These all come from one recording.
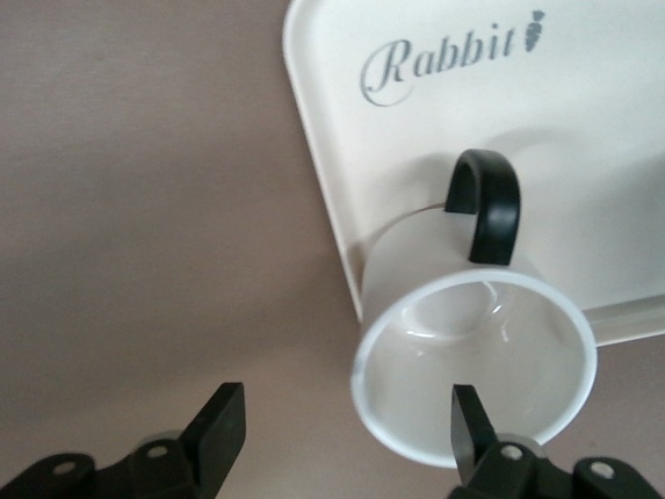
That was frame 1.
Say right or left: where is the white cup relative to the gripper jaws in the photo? Right
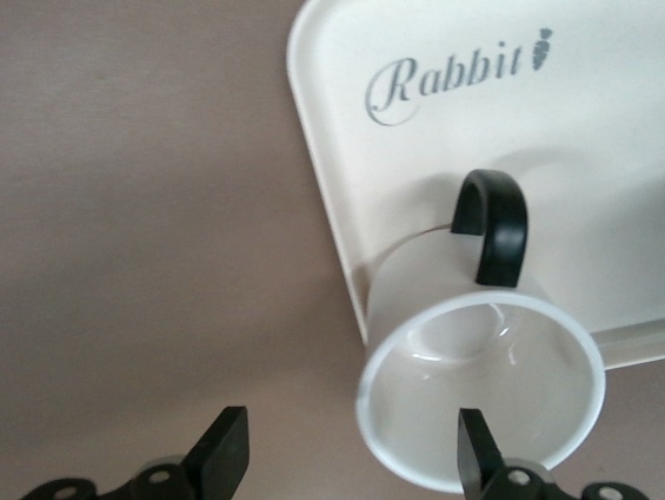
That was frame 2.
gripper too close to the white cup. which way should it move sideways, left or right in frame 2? Left
